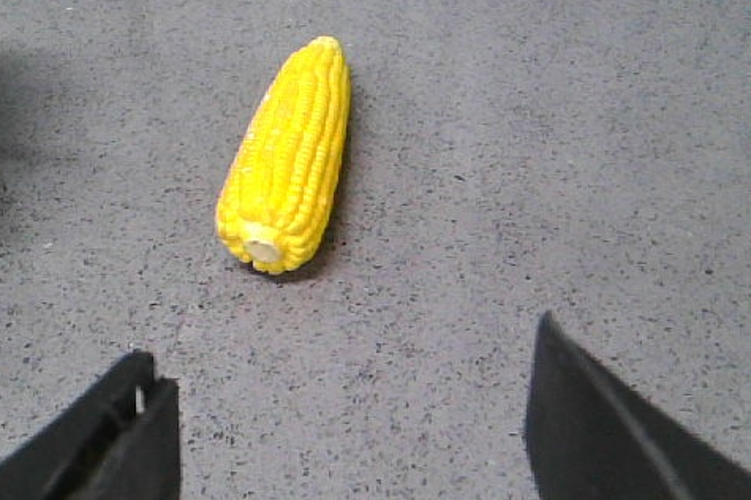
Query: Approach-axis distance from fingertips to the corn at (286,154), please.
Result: 25.1 cm.
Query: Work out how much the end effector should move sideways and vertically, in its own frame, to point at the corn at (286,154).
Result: Left 2.7 cm / down 4.2 cm.
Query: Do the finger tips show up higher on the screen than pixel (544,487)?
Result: Yes.
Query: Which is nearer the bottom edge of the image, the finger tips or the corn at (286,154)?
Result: The finger tips.
